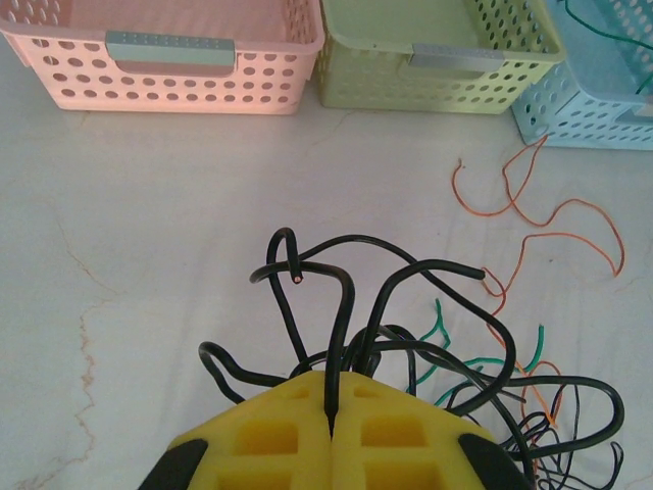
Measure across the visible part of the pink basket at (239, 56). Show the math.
Actual size ≈ 19.5 cm
Edge pixels: (20, 57), (315, 57)
Size in the image = 315 − 20 = 295 px
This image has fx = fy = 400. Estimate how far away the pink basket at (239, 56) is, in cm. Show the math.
Distance from the camera = focal length × actual size ÷ size in the image = 400 × 19.5 ÷ 295 = 26.4 cm
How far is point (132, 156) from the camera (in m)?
0.312
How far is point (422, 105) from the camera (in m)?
0.378
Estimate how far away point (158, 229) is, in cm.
29.3
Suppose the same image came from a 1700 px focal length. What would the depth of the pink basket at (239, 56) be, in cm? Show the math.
Distance from the camera = focal length × actual size ÷ size in the image = 1700 × 19.5 ÷ 295 = 112.4 cm
